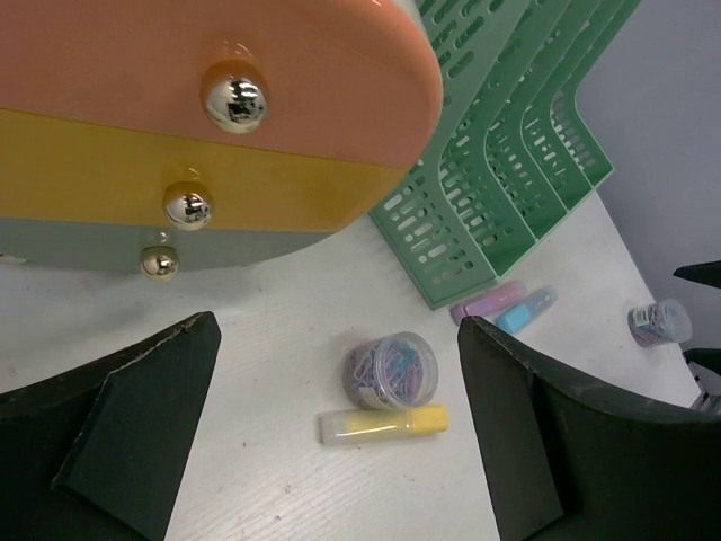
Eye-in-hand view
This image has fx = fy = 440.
<question>Camera-to-surface at (250, 338) range, in mm?</question>
<answer>approx. 341 millimeters</answer>
<question>How much distance separates the camera from the surface at (77, 246), in mm?</question>
<answer>approx. 242 millimeters</answer>
<question>Which has the lower depth value, the surface at (552, 83) or the surface at (237, 378)?</question>
<answer>the surface at (237, 378)</answer>
<question>Work out how far the surface at (438, 404) is from the camera's viewpoint. Use mm.</question>
<answer>approx. 392 millimeters</answer>
<question>The surface at (237, 378) from the surface at (375, 402), distance, in mm?</question>
<answer>approx. 108 millimeters</answer>
<question>Camera distance of the surface at (375, 402), in mm?</question>
<answer>approx. 346 millimeters</answer>
<question>Give the depth of the surface at (313, 503) relative to the camera. Use mm.</question>
<answer>approx. 323 millimeters</answer>
